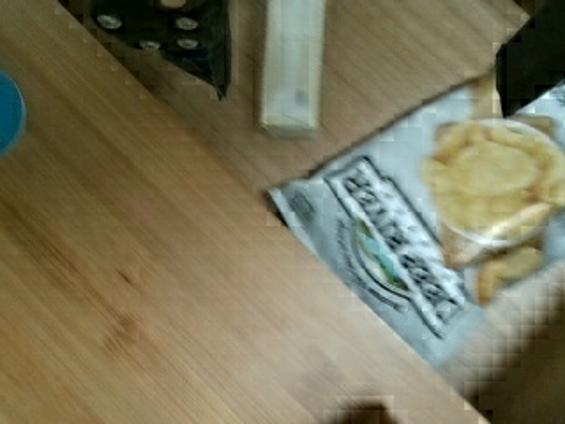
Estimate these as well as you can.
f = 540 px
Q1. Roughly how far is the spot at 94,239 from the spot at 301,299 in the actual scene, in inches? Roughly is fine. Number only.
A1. 4

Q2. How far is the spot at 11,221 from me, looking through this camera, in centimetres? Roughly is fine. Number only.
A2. 23

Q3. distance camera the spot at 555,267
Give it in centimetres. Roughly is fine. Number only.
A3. 33

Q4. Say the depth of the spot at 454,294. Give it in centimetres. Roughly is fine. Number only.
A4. 28

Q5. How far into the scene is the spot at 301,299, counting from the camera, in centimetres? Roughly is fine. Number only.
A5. 23

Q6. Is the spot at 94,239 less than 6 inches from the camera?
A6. No.

